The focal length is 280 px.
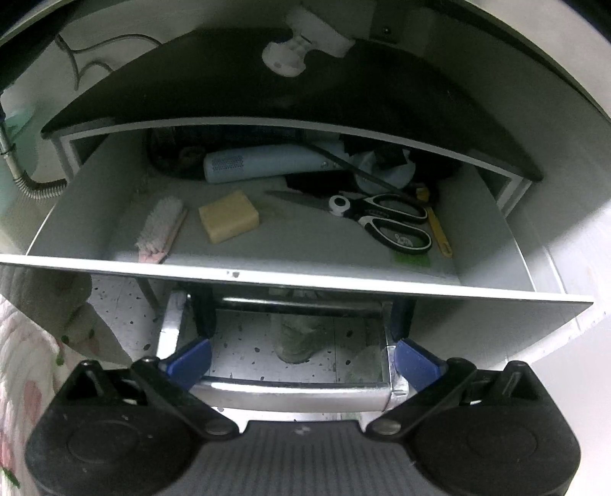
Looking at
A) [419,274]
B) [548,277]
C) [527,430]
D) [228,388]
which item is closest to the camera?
[527,430]

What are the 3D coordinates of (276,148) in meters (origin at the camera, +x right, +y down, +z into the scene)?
(-0.033, -0.148, 0.294)

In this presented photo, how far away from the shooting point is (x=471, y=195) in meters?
0.254

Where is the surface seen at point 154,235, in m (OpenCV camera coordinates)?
(-0.149, -0.045, 0.251)

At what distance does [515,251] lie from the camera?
7.61 inches

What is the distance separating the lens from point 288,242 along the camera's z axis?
278mm

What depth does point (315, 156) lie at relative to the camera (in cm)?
29.8

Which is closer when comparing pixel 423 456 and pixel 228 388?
pixel 423 456

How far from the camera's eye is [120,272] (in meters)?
0.100

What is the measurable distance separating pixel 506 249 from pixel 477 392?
183 millimetres

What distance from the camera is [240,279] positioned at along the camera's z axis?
0.104m

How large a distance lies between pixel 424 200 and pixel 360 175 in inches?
3.58

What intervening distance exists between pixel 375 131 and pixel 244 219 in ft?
0.510

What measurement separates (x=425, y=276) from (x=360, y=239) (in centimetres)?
7.7

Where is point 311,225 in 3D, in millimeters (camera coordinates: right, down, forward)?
(6, -57, 292)

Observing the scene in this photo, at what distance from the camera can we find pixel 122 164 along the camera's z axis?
0.250 m

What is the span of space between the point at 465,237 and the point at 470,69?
25.9 cm

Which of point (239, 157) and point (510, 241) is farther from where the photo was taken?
point (239, 157)

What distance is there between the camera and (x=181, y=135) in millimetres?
301

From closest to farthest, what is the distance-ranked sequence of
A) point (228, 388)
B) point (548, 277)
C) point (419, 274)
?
point (228, 388) < point (548, 277) < point (419, 274)

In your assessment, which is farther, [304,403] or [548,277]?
[548,277]

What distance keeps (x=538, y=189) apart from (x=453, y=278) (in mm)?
136

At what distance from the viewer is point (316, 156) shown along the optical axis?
0.976 ft
